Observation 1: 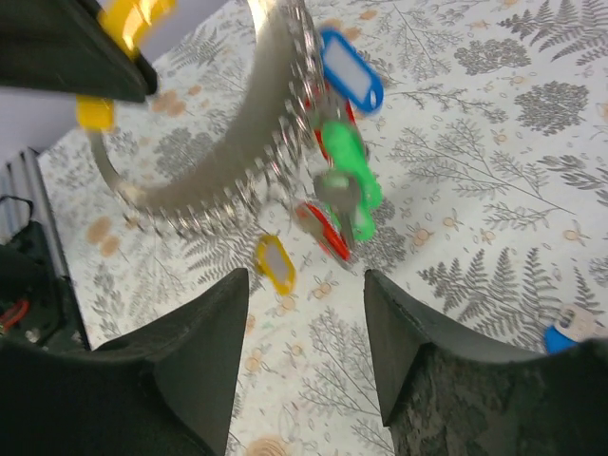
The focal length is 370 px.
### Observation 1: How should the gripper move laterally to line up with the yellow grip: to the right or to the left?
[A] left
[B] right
A

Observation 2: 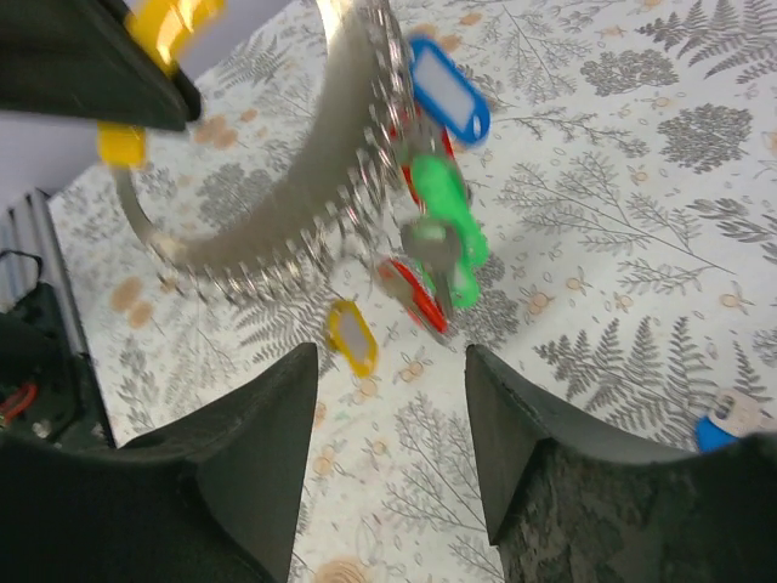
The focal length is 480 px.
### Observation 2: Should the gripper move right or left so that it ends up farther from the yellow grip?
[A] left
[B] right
B

